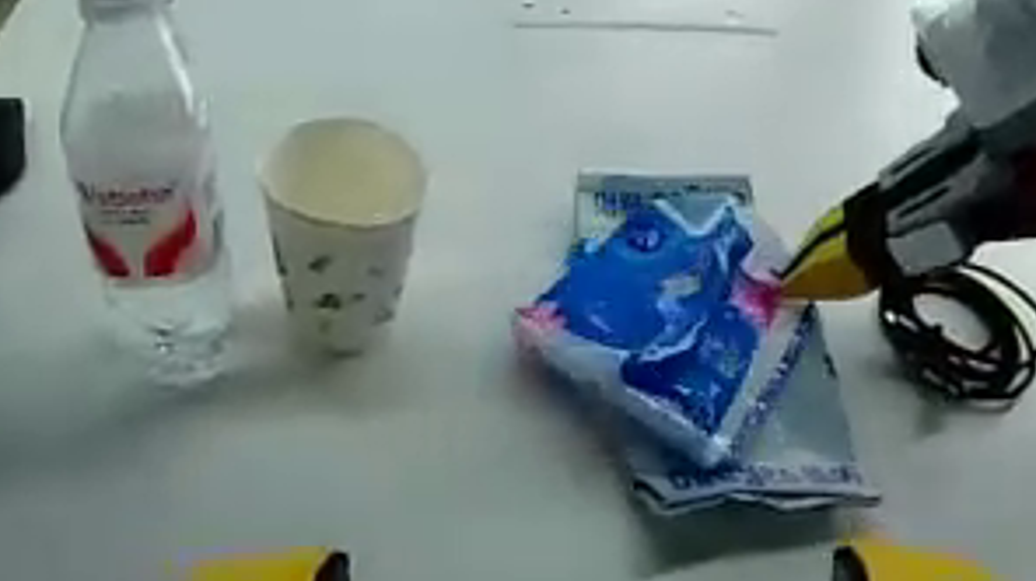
1. How long is the paper cup?
[A] 9.4 cm
[B] 4.3 cm
A
2. Give the depth of the paper cup relative to the camera.
[A] 15.2 cm
[B] 118.3 cm
[C] 30.1 cm
[D] 59.7 cm
C
